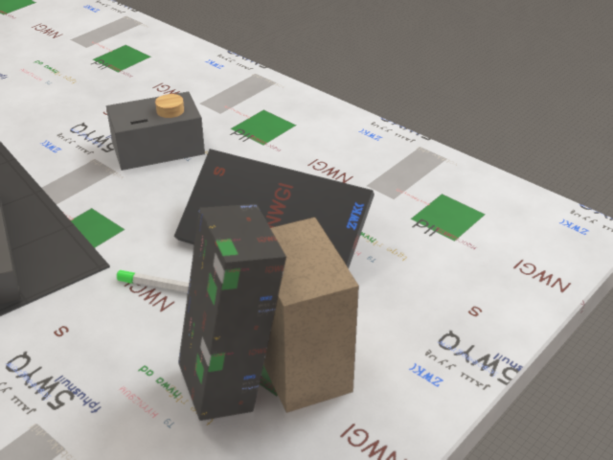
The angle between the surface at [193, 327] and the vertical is 11°.
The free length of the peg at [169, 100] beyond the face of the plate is 0.010 m.
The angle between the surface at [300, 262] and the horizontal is 0°.
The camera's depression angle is 39°.
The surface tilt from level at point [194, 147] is 90°.
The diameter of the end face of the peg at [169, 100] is 0.024 m.
